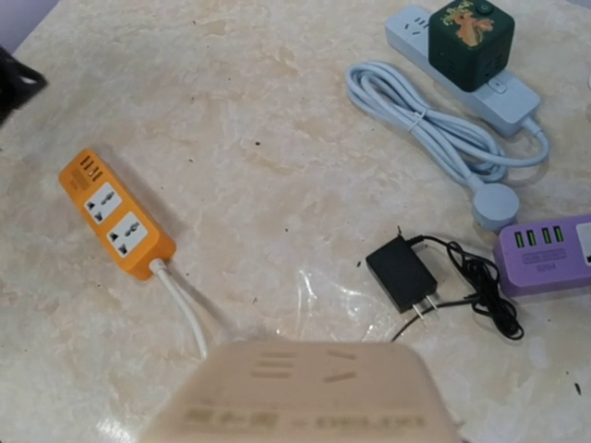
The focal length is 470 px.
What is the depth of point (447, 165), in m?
0.393
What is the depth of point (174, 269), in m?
0.429
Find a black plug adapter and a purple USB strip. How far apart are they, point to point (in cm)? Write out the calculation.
Black plug adapter: pixel (399, 269), depth ~ 35.4 cm
Purple USB strip: pixel (542, 256), depth ~ 32.5 cm
Gap in the image plane ~ 10.5 cm
Depth gap = 35.4 - 32.5 = 2.9 cm
Distance = sqrt(gap in the image plane**2 + depth gap**2) = sqrt(10.5**2 + 2.9**2) = 10.9 cm
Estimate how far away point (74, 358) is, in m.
0.416
